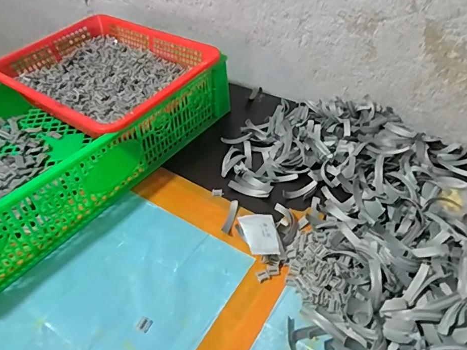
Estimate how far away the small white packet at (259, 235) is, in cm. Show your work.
Opposite edges: (238, 217), (281, 254)
Real span ≈ 6.3 cm
Span in the image = √((281 - 238)² + (254 - 217)²) = 57 px
Focal length ≈ 390 px
Depth = focal length × real span / span in the image = 390 × 6.3 / 57 = 43.1 cm
